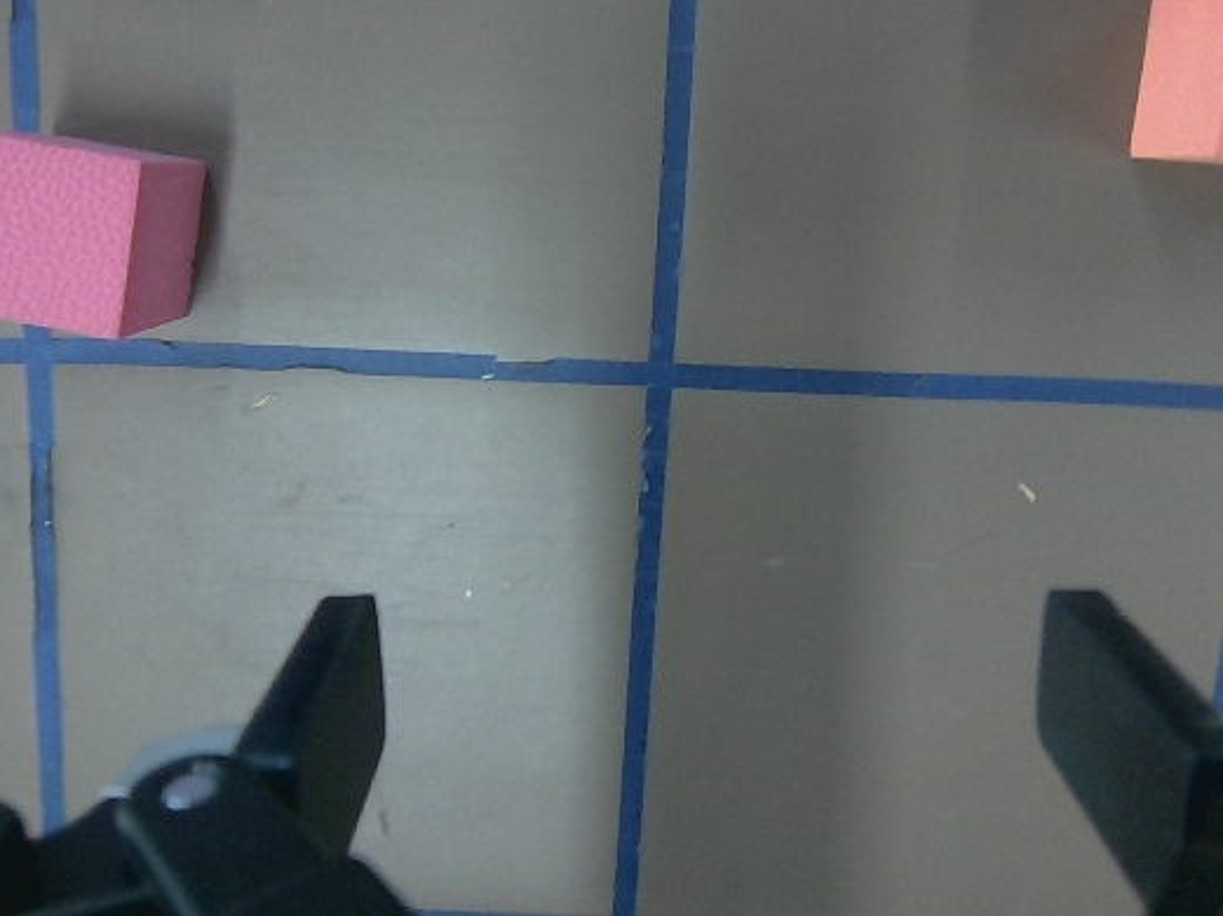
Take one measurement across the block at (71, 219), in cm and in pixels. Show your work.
Physical size: about 6.1 cm
Edges: (57, 328), (82, 142)
Apparent size = sqrt((82 - 57)^2 + (328 - 142)^2) = 188 px
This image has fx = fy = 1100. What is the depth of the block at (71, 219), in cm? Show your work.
Distance = focal length * physical size / apparent size = 1100 * 6.1 / 188 = 35.7 cm
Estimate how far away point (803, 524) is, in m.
0.436
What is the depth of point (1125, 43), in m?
0.405
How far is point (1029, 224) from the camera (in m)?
0.415
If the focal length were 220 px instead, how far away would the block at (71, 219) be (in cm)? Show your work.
Distance = focal length * physical size / apparent size = 220 * 6.1 / 188 = 7.1 cm
